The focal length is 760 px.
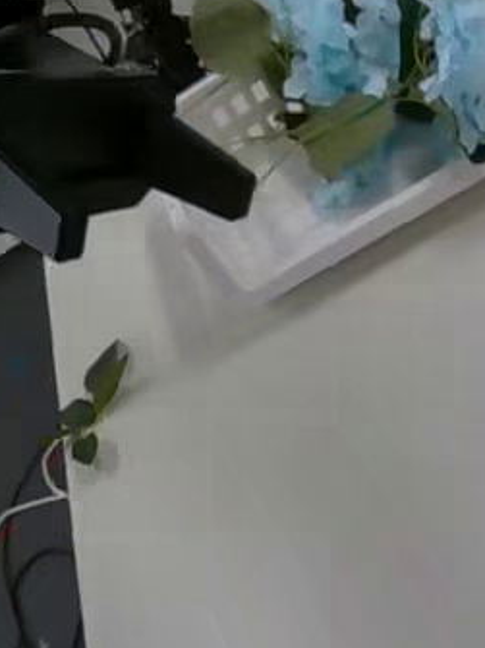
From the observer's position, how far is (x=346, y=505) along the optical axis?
53.8 centimetres

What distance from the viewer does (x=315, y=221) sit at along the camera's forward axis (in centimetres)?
74.9

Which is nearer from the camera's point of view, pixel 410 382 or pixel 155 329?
pixel 410 382

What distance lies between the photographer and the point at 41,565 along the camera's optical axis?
1.64 m

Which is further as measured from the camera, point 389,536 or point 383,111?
point 383,111

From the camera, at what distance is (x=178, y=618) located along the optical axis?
538mm

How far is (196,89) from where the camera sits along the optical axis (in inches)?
32.21

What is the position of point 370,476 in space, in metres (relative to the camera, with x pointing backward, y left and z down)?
(-0.545, -0.087, 0.105)

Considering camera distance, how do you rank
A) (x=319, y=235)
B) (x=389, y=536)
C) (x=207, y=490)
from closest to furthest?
(x=389, y=536) < (x=207, y=490) < (x=319, y=235)

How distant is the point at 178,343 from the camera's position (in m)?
0.73

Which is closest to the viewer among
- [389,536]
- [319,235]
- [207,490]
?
[389,536]

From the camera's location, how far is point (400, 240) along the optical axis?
687 mm

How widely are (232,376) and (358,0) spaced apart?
0.41 meters

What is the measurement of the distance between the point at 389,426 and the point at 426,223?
211mm

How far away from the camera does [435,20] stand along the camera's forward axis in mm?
624

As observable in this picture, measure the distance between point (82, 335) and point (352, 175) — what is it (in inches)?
13.06

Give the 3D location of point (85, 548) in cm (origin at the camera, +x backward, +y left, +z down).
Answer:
(-61.8, 12.8, 18.3)

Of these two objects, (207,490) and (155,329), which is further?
(155,329)

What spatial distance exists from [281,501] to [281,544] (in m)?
0.03

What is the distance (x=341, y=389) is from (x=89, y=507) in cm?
23.4

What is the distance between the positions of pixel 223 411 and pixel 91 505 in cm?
13.9

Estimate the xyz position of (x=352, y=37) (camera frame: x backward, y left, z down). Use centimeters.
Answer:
(-75.0, -10.8, -28.3)

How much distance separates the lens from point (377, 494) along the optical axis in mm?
533
